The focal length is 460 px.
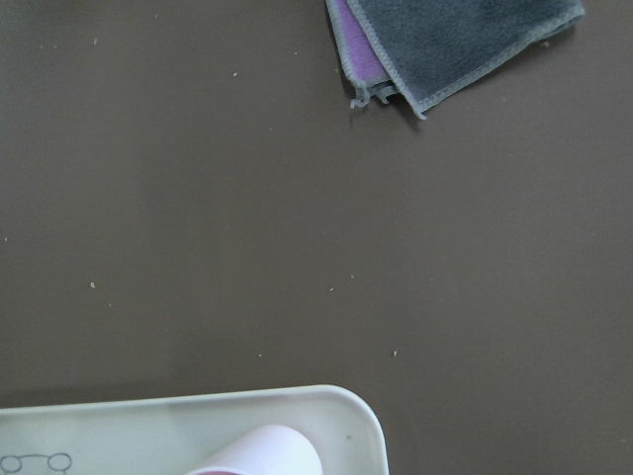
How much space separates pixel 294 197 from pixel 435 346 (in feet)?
0.407

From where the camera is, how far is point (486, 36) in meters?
0.257

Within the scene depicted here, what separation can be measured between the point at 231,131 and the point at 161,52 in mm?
76

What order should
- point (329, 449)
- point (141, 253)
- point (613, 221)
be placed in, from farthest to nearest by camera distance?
point (141, 253), point (329, 449), point (613, 221)

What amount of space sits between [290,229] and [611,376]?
19.9 centimetres

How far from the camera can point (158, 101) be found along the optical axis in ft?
1.018

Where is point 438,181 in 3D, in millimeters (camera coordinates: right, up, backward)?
(71, 32, -270)

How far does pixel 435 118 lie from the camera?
272 millimetres

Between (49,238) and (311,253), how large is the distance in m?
0.191

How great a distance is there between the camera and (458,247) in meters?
0.267

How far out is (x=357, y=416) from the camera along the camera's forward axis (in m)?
0.272

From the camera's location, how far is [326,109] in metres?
0.285

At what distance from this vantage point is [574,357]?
0.252 metres

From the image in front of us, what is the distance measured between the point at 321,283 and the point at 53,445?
0.222m

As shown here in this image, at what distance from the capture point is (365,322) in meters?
0.277

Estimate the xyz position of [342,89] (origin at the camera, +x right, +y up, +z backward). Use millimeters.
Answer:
(15, 91, -284)

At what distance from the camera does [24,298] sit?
0.328m

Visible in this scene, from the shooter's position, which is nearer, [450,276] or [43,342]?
[450,276]

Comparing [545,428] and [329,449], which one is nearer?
[545,428]

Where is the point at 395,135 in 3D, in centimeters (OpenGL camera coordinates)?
(4.7, 6.1, -27.6)

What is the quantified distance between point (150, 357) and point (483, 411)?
211 mm

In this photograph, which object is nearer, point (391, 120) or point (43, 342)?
point (391, 120)

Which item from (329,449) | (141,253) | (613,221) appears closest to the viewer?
(613,221)
